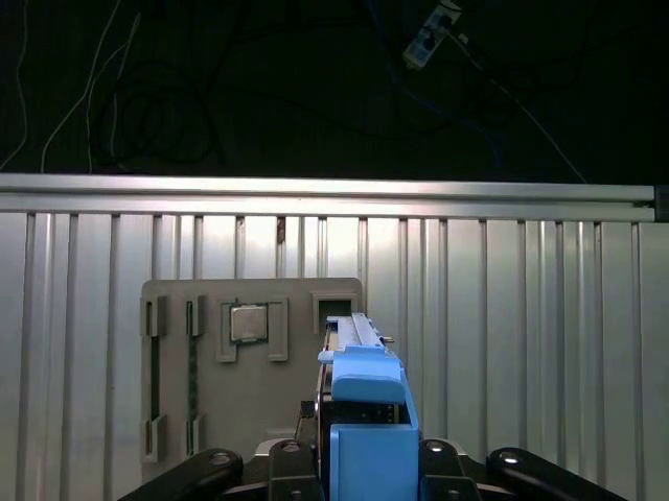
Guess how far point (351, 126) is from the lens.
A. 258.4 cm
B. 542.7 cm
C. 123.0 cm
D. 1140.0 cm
C.
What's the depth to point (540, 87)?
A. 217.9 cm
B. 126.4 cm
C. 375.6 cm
B.
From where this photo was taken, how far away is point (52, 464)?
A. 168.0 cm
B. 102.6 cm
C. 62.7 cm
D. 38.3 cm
D.
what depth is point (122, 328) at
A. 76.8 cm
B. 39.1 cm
B.
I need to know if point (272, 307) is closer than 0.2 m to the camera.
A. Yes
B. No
B.
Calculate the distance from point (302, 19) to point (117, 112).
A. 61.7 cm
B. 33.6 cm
A.
